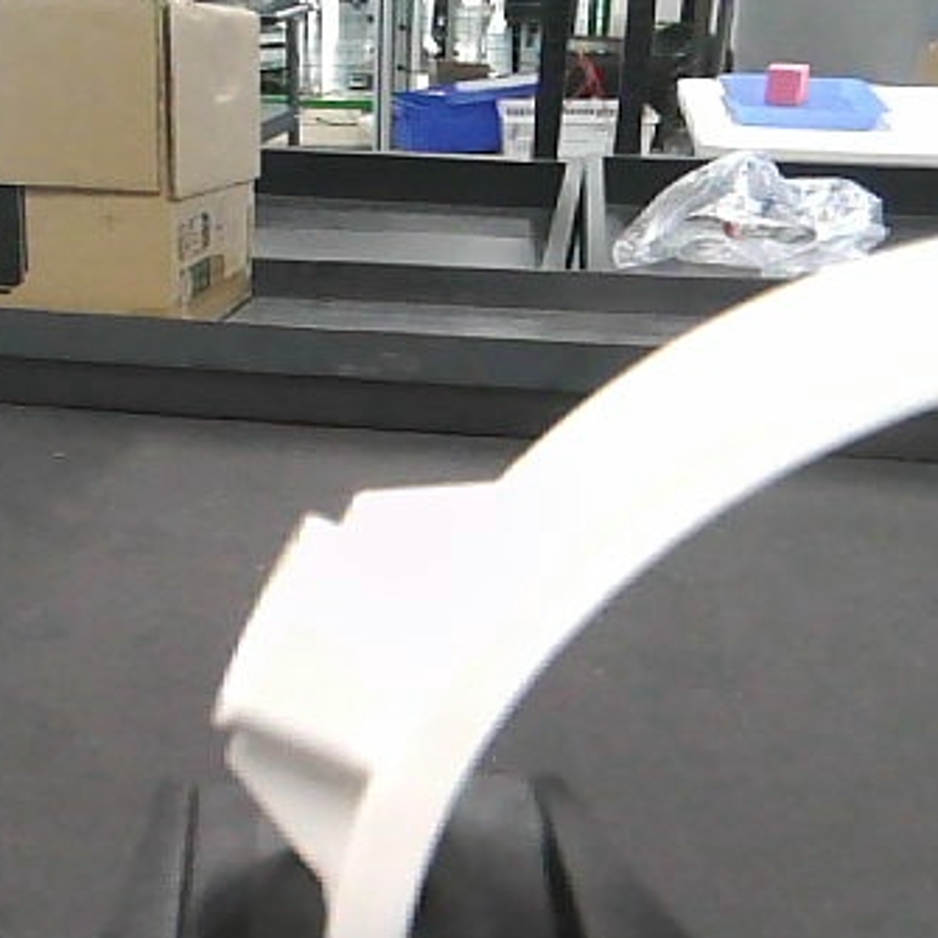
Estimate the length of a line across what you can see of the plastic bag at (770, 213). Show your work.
Actual size ~ 26.6 cm
Endpoints: (647, 207), (879, 220)
Apparent size = sqrt((879 - 647)**2 + (220 - 207)**2) = 232 px
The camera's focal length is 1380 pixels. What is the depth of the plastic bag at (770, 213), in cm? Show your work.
Distance = focal length * actual size / apparent size = 1380 * 26.6 / 232 = 158.2 cm
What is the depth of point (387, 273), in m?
1.275
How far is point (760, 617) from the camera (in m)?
0.773
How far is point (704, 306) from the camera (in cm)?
121.6
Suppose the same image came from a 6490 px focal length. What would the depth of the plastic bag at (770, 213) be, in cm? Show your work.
Distance = focal length * actual size / apparent size = 6490 * 26.6 / 232 = 744.1 cm
